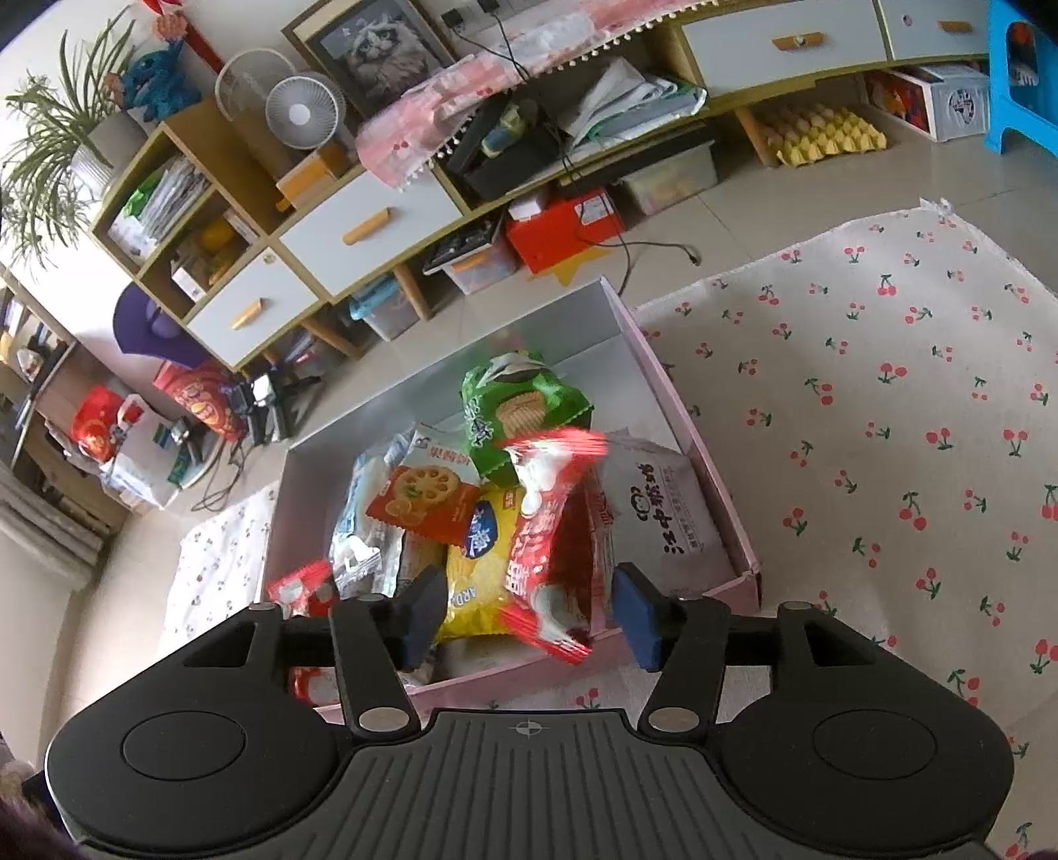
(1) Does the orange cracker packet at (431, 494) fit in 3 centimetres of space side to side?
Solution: no
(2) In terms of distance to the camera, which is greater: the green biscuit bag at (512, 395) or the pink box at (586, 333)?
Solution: The pink box, by depth.
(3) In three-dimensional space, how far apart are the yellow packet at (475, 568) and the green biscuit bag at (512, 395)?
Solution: Just about 8.0 centimetres.
